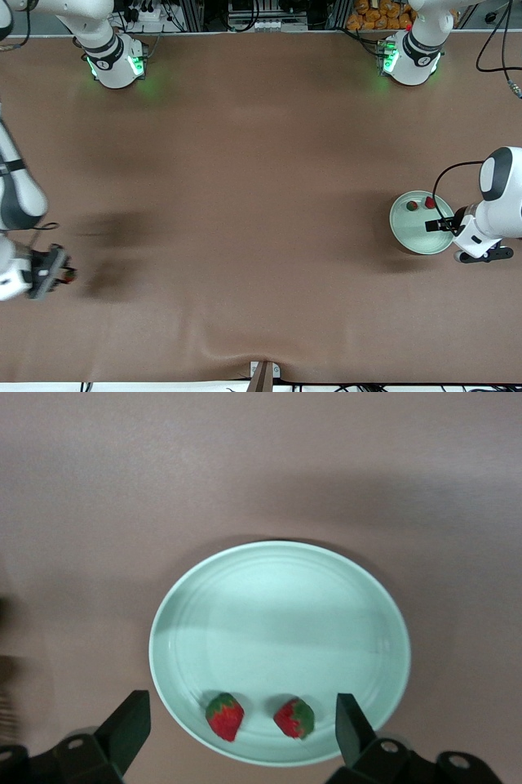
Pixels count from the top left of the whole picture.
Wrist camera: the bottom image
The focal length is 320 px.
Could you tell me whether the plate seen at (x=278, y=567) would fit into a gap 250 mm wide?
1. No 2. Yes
2
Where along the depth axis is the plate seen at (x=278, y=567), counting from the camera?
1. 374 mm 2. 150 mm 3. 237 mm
3
